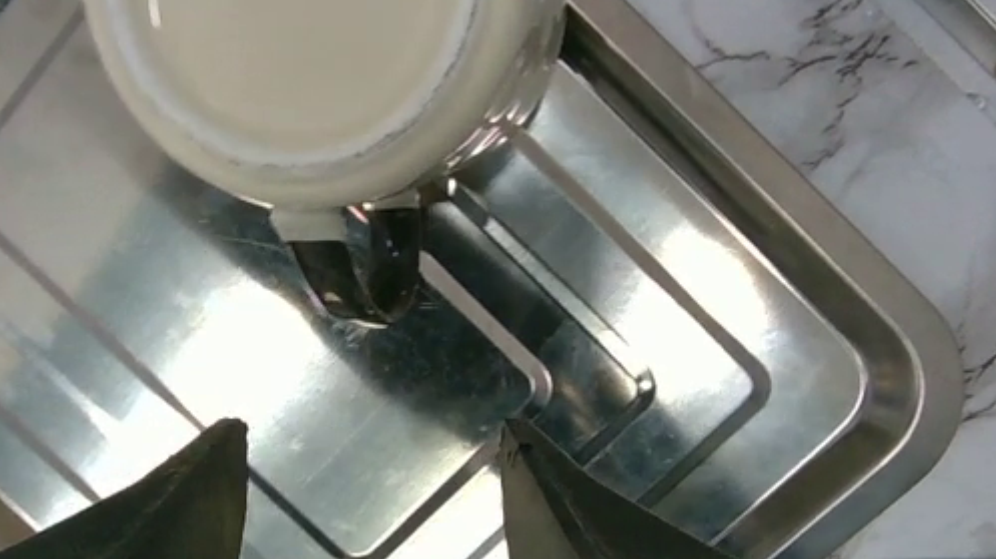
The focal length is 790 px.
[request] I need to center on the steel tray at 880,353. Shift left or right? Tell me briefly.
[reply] That's right.
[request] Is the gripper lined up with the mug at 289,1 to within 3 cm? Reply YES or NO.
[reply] NO
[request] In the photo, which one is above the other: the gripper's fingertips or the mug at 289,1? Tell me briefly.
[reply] In the photo, the mug at 289,1 is above the gripper's fingertips.
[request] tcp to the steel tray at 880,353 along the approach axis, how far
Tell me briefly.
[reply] Estimated 5.4 cm.
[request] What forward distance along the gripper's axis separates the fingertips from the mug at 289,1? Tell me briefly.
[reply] About 4.9 cm.
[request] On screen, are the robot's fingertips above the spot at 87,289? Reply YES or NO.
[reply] NO.
